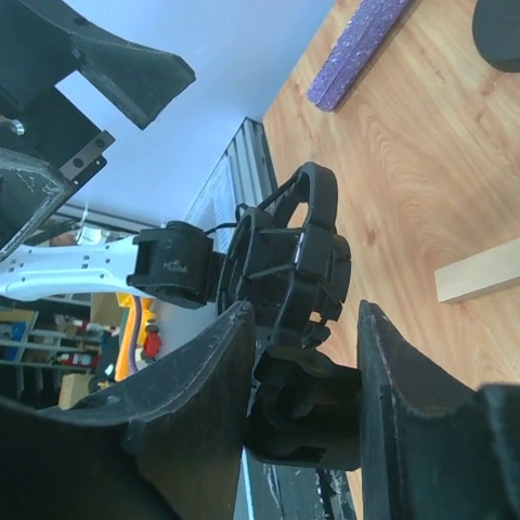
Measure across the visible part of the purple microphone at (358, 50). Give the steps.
Physical span ≈ 4.0 cm
Opposite edges: (340, 37), (371, 59)
Apparent span = √((371 - 340)² + (59 - 37)²) = 38 px
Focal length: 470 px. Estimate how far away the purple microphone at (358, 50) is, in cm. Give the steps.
Depth = focal length · physical span / apparent span = 470 · 4.0 / 38 = 49.5 cm
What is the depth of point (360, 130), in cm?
49.4
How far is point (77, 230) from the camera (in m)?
0.810
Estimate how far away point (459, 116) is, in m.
0.380
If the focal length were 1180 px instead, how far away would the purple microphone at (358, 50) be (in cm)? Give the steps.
Depth = focal length · physical span / apparent span = 1180 · 4.0 / 38 = 124.2 cm
